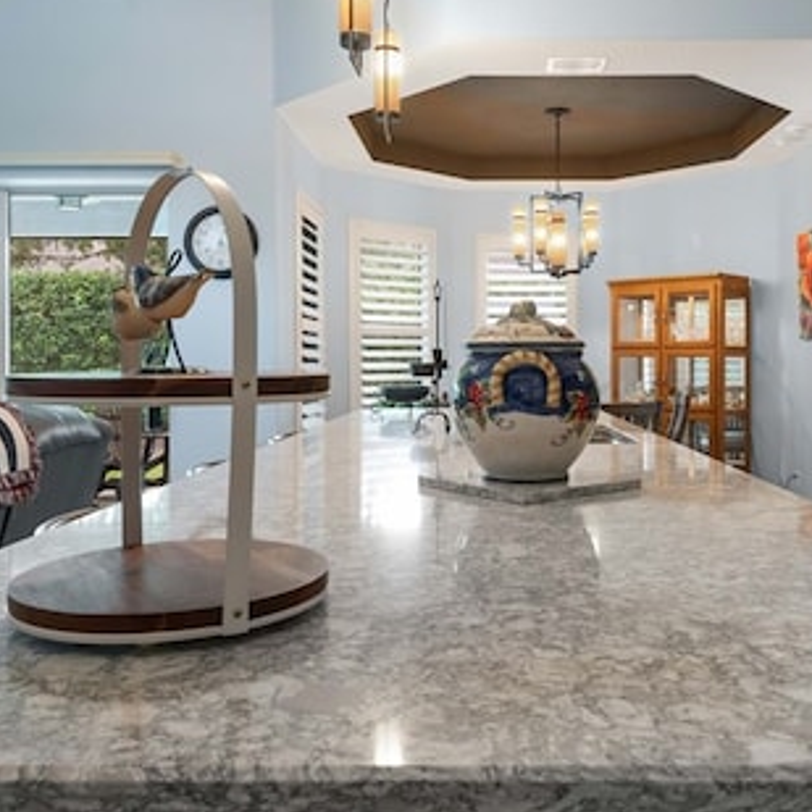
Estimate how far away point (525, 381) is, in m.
1.176
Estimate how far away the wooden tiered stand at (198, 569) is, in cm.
62.1
